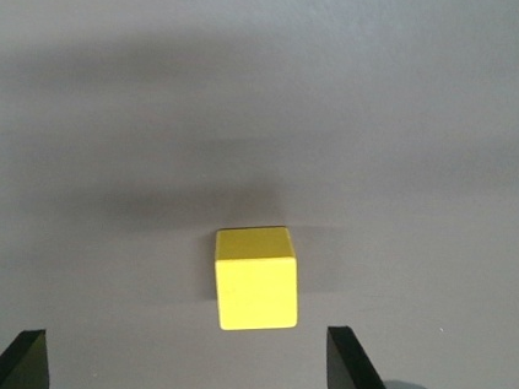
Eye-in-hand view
| the yellow block at [255, 257] approach depth from fingertips | 123 mm |
| hand lateral shift for the yellow block at [255, 257] | right by 34 mm |
